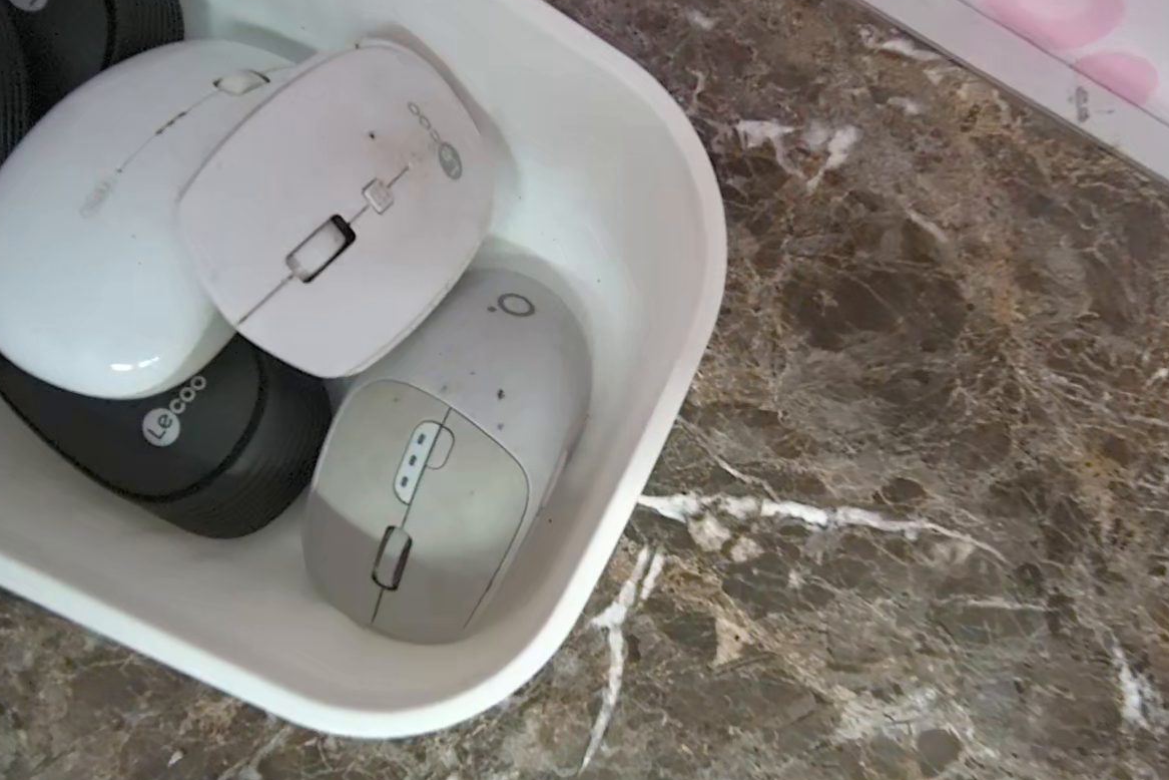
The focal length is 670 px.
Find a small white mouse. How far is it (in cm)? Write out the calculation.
Location: (90, 302)
Endpoints: (77, 392), (148, 51)
Size in pixels = sqrt((148 - 77)**2 + (392 - 51)**2) = 348 px
Real size ~ 9.0 cm
Distance from the camera = focal length * real size / size in pixels = 670 * 9.0 / 348 = 17.3 cm
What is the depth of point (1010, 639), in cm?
24.5
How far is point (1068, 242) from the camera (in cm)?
25.6
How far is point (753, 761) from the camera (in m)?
0.23
